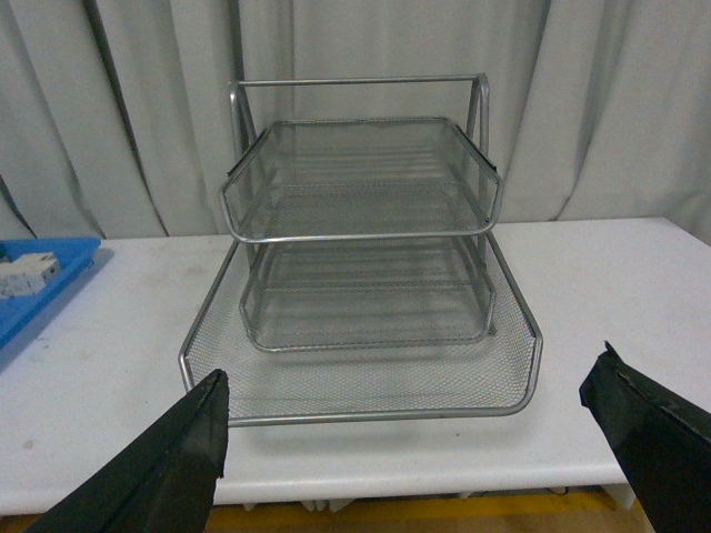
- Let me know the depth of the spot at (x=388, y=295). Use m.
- ~0.589 m
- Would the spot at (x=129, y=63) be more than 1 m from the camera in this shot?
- no
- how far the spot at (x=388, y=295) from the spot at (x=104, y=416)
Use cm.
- ~34.7 cm
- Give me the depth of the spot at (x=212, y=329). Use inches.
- ~14.0 in
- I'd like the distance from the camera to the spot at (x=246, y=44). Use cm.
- ~58.9 cm
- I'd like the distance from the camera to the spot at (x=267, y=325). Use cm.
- ~54.0 cm
